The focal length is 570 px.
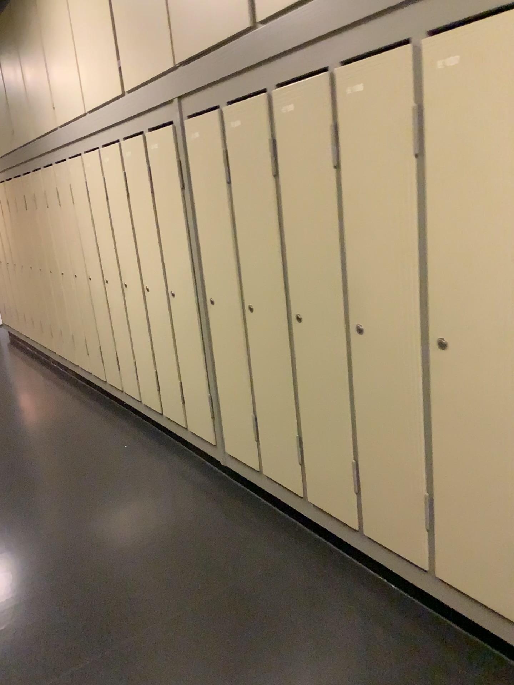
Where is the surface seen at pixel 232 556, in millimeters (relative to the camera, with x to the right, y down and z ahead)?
(-92, 894, 2289)

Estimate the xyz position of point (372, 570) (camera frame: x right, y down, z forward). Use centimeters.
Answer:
(43, 87, 210)

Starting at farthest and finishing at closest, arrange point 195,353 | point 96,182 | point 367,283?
point 96,182
point 195,353
point 367,283

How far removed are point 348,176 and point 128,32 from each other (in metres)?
1.64

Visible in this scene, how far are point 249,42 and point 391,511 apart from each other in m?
1.70

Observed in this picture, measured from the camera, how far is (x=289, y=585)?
209cm

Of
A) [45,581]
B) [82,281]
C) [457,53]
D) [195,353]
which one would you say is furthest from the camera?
[82,281]

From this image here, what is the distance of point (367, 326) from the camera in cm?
183

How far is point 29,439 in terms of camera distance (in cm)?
368

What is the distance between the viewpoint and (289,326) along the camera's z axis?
2.18 meters

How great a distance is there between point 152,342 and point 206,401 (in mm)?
618

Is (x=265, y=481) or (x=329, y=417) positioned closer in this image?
(x=329, y=417)

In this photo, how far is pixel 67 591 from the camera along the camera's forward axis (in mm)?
2178

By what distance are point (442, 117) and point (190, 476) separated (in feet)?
7.23

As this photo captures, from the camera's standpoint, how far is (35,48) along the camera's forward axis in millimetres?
3787

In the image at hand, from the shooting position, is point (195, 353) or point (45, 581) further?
point (195, 353)

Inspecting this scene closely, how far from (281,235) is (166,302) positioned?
1139 mm

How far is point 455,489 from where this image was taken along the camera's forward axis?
65.7 inches

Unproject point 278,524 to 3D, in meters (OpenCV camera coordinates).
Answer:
(0.10, 0.83, 2.49)

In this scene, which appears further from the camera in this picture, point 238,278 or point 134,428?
point 134,428

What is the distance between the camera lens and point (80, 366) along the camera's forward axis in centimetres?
474

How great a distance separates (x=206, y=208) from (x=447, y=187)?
4.14 feet

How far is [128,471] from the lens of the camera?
3.12 m
